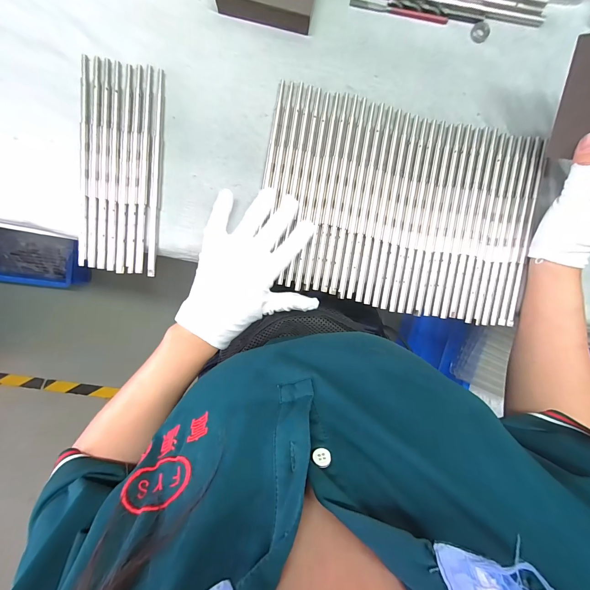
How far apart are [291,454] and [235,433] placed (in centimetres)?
4.0

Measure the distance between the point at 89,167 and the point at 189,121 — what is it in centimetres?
11.3

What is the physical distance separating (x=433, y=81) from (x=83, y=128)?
0.376m

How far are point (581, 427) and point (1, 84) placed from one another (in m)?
0.635

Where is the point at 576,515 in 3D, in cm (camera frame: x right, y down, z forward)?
(15.9, 12.4, 16.4)

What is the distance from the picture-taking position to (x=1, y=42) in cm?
29.3

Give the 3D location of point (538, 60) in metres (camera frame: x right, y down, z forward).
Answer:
(0.271, -0.262, 0.325)

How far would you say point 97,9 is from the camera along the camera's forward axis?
0.299 m

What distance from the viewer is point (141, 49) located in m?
0.301

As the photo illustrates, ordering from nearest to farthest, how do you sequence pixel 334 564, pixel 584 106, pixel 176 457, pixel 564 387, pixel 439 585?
1. pixel 439 585
2. pixel 334 564
3. pixel 176 457
4. pixel 584 106
5. pixel 564 387

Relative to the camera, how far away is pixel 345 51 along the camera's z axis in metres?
0.318

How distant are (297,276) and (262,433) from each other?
0.173 metres

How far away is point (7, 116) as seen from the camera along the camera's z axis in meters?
0.296

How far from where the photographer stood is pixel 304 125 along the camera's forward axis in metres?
0.314

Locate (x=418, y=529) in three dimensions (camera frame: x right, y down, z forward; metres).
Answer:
(0.060, 0.114, 0.142)

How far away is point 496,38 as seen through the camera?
12.69 inches

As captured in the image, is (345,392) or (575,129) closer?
(345,392)

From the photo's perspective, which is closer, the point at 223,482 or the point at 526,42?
the point at 223,482

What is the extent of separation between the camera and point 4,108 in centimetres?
29.5

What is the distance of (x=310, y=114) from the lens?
1.028ft

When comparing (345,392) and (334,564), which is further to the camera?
(345,392)

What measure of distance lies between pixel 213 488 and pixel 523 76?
49.2cm

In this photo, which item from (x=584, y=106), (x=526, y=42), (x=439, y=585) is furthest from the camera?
(x=526, y=42)
